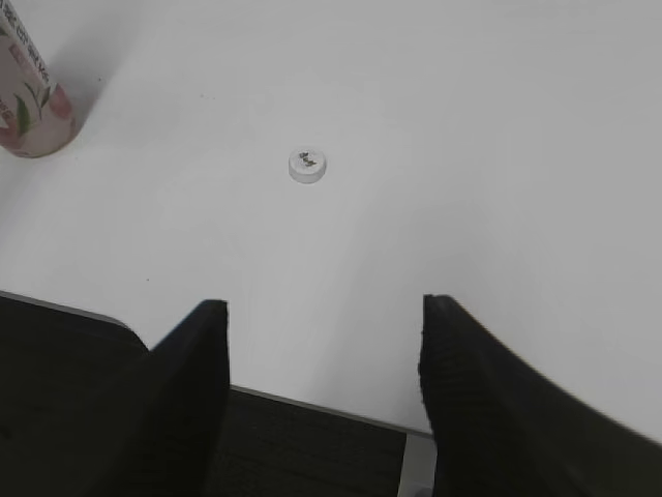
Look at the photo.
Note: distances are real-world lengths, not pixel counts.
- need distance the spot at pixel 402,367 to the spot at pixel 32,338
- 1.213 meters
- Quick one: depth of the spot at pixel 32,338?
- 1.247 meters
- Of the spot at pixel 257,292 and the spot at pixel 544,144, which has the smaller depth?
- The spot at pixel 257,292
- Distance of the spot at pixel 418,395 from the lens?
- 0.325 meters
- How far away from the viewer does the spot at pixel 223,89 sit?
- 0.449 meters
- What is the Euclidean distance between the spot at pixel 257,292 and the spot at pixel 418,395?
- 0.128 meters
